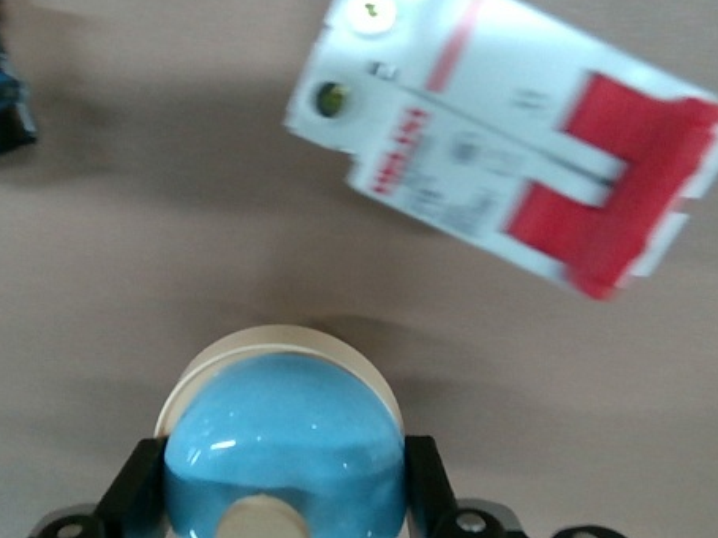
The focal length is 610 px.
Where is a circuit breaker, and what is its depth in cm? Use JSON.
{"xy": [514, 182], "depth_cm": 9.4}
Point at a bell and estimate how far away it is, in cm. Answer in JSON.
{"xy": [277, 491], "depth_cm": 12.5}
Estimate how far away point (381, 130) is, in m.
0.094
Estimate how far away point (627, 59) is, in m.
0.086
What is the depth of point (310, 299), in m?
0.174
